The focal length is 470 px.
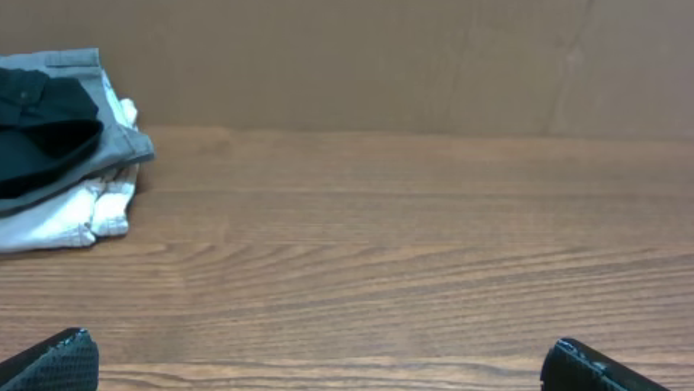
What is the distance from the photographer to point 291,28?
0.541m

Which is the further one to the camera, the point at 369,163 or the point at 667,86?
the point at 667,86

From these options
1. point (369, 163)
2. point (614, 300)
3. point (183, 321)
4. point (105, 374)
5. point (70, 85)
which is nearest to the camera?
point (105, 374)

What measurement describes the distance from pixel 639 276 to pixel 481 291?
0.146 metres

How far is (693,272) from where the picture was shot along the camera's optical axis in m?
0.417

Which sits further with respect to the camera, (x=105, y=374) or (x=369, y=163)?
(x=369, y=163)

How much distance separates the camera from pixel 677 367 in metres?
0.324

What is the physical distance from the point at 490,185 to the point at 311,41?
0.262 metres

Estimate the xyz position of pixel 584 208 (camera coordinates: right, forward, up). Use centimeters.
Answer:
(24.5, 49.9, -1.3)

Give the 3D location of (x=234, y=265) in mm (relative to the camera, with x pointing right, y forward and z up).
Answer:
(-90, 372, -55)

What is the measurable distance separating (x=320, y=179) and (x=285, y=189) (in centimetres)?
4.3

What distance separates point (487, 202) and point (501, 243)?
7.0cm

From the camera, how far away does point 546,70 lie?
608 mm

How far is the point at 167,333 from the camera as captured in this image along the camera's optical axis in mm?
307

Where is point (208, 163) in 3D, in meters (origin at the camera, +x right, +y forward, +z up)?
(-0.153, 0.513, 0.035)

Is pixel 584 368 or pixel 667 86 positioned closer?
pixel 584 368

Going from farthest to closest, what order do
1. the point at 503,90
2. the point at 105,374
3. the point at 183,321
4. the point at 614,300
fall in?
the point at 503,90, the point at 614,300, the point at 183,321, the point at 105,374

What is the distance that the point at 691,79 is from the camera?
64.0 cm

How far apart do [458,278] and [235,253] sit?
181 mm

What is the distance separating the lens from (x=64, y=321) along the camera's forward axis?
1.006ft

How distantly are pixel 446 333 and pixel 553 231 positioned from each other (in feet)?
0.616

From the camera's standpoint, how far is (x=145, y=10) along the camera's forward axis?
511 mm

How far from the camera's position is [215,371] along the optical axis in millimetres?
287
